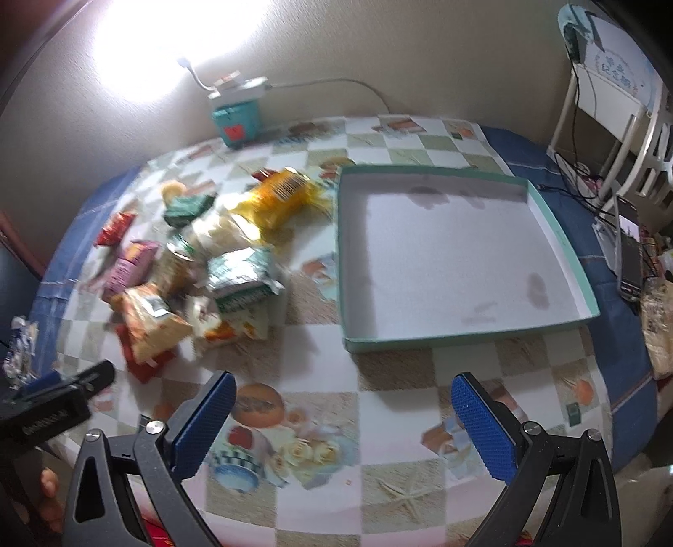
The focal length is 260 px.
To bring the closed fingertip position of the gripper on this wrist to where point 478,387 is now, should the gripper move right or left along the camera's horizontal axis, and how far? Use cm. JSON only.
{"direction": "right", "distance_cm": 5.3}

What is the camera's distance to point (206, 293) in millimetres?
255

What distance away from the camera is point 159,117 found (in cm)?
38.2

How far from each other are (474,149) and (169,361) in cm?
56.2

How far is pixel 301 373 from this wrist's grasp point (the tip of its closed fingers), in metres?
0.095

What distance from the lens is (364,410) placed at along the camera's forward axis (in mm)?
193

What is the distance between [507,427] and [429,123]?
0.537 meters

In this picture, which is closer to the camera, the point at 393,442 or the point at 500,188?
the point at 393,442

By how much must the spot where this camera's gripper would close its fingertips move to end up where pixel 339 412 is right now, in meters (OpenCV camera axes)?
(-0.002, 0.057, 0.065)

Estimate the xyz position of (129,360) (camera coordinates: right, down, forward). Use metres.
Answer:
(-0.215, 0.065, 0.192)

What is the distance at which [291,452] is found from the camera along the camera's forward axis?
178 mm

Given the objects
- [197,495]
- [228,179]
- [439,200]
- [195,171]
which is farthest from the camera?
[195,171]

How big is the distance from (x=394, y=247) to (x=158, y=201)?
42.3 centimetres

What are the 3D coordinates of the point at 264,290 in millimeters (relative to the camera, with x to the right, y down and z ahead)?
(-67, -5, 219)

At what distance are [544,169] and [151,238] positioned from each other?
0.732m

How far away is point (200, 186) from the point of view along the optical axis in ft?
1.201

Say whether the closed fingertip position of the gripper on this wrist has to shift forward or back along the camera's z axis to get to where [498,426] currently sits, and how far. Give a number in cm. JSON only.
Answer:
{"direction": "back", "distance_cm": 6.4}

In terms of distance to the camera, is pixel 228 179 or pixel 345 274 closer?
pixel 345 274

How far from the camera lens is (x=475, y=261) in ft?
0.834

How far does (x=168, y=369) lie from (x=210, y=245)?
14.0 cm

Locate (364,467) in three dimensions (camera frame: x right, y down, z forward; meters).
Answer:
(0.018, 0.132, 0.168)

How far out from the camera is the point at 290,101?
0.416 m

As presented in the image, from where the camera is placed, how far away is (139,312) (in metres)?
0.190

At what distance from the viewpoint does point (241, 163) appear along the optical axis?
386 mm

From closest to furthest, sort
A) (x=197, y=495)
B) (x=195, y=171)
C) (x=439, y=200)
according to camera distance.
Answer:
(x=197, y=495), (x=439, y=200), (x=195, y=171)

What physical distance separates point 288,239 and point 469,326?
0.213 m

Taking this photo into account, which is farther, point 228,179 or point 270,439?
point 228,179
